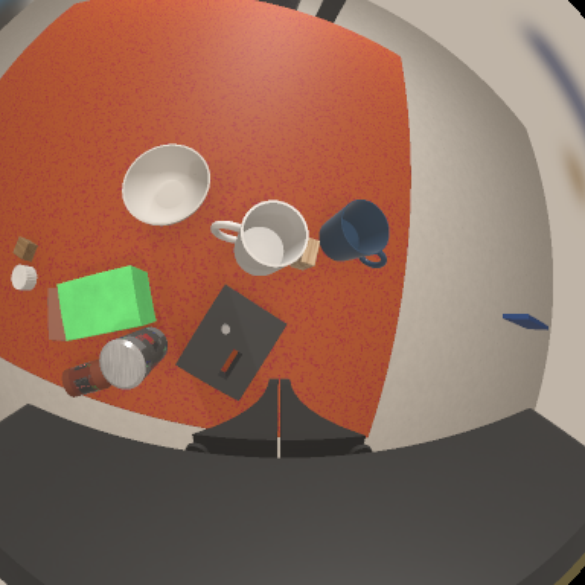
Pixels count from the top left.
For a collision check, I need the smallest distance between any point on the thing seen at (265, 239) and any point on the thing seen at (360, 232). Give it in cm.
5.7 cm
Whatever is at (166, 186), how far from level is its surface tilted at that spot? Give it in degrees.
1°
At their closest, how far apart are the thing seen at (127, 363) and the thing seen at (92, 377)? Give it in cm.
2.9 cm
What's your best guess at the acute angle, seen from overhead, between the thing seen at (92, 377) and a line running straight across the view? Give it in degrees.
18°
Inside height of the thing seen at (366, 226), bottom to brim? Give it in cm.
8.0 cm
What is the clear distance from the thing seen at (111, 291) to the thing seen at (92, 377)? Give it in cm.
3.7 cm
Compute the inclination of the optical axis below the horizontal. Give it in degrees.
73°
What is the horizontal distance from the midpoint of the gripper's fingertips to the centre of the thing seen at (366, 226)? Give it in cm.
22.1 cm
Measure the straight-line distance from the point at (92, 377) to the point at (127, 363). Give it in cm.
13.7 cm
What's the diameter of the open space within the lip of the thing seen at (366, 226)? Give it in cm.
7.8 cm
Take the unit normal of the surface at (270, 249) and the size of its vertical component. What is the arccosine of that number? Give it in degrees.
0°
